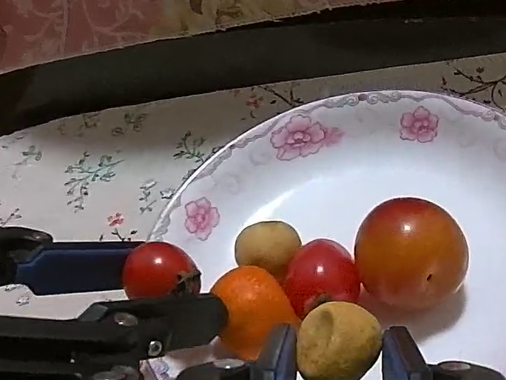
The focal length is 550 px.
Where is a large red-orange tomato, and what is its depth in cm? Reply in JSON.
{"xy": [410, 252], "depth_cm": 19.2}
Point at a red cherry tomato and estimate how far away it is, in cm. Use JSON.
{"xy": [158, 269], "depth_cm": 18.3}
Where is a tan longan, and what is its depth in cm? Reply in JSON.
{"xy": [267, 243], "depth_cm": 22.3}
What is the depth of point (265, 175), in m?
0.270
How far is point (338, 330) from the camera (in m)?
0.142
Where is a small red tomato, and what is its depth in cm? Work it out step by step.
Pixel: (321, 275)
Endpoints: (281, 286), (355, 265)
Size in the image = √((355 − 281)² + (286 − 265)²) = 77 px
Real size ≈ 2.8 cm
Depth = focal length × real size / size in the image = 550 × 2.8 / 77 = 20.0 cm
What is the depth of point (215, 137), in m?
0.333
